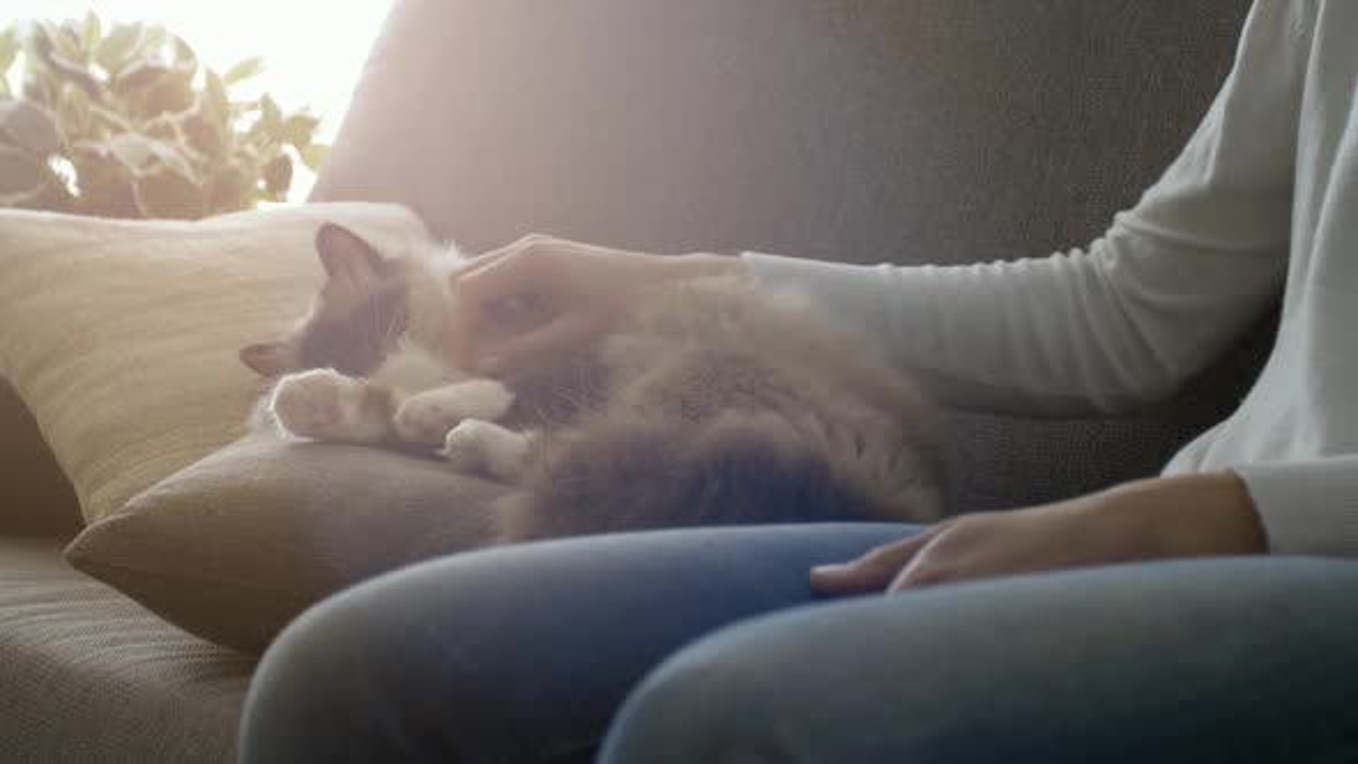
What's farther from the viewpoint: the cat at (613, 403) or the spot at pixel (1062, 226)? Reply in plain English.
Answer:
Of the pair the cat at (613, 403) and the spot at pixel (1062, 226), the one farther out is the spot at pixel (1062, 226).
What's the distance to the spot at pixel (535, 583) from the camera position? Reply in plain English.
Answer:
The depth of the spot at pixel (535, 583) is 88 cm.
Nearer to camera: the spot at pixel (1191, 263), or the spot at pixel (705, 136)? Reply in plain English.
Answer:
In this photo, of the spot at pixel (1191, 263) and the spot at pixel (705, 136), the one closer to the camera is the spot at pixel (1191, 263).
